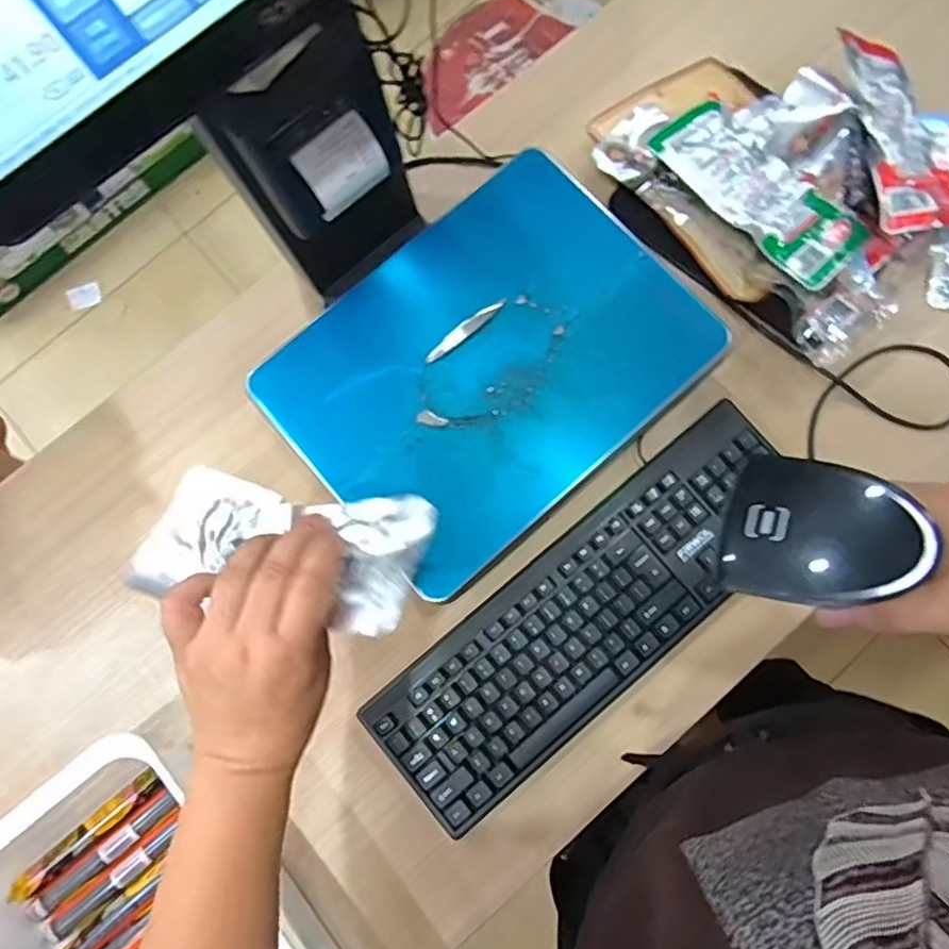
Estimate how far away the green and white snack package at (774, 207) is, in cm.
58.5
